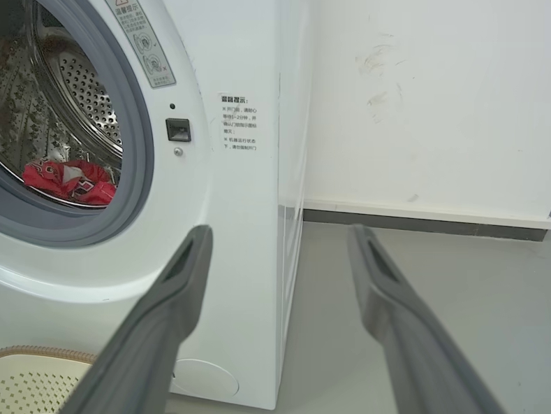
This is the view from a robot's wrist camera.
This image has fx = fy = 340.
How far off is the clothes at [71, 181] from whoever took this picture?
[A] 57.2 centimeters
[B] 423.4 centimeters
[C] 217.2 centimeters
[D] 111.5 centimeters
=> A
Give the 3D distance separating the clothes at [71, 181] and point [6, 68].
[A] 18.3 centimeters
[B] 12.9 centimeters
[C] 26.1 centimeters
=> C
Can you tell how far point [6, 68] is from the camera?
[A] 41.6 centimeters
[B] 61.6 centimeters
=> B
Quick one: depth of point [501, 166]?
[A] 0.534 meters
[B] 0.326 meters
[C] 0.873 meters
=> C
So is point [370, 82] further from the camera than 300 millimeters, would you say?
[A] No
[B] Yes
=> B
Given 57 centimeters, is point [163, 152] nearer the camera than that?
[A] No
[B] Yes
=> B
